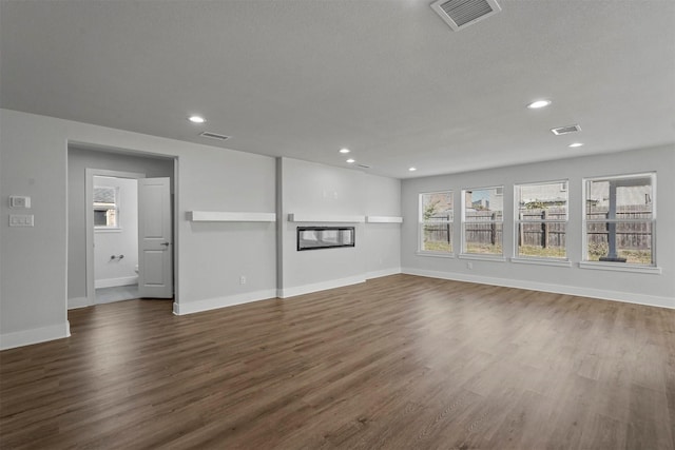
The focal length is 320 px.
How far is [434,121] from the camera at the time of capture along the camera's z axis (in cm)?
375

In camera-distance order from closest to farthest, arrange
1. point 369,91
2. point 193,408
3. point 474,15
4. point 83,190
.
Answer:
point 474,15 < point 193,408 < point 369,91 < point 83,190

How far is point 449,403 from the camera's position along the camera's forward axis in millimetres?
2289

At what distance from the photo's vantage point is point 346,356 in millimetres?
3086

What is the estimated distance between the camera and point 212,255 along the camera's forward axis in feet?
16.2

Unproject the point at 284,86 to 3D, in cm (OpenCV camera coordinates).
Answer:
(-47, -121, 279)

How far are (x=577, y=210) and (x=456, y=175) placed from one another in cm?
248

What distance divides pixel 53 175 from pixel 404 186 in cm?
707

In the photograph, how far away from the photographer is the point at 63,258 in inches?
145

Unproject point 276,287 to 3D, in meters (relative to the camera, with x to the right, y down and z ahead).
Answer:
(-1.09, 1.12, 5.72)

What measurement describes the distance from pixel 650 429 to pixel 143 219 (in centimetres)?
671

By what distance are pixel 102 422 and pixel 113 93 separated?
2.69 m

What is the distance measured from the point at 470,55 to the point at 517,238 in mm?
5355

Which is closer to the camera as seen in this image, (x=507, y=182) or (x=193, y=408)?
(x=193, y=408)

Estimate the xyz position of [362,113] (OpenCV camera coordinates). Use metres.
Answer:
(0.27, -1.21, 3.46)

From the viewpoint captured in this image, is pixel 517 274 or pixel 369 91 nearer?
pixel 369 91

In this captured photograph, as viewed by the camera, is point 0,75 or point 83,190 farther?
point 83,190

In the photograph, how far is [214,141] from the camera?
4.65 m

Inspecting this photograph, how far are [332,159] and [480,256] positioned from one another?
13.0 feet

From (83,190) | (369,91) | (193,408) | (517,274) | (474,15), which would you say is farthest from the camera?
(517,274)

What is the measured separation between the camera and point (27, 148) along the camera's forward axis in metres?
3.47

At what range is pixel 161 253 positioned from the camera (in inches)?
224

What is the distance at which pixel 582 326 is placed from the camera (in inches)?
159
